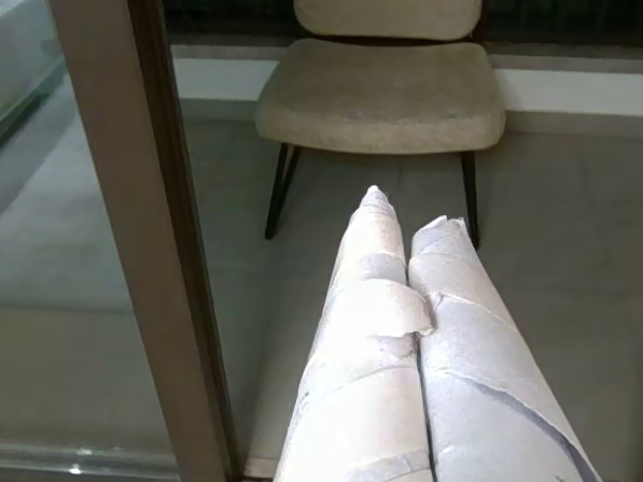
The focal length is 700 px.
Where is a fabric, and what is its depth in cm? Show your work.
Location: (355, 99)
Opposite edges: (262, 94), (501, 100)
Size in the image = √((501 − 262)² + (100 − 94)²) = 239 px
Real size ≈ 61.3 cm
Distance = focal length × real size ÷ size in the image = 700 × 61.3 ÷ 239 = 179.5 cm
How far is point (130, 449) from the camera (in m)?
1.292
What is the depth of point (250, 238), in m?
1.967
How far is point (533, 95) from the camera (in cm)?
239.4
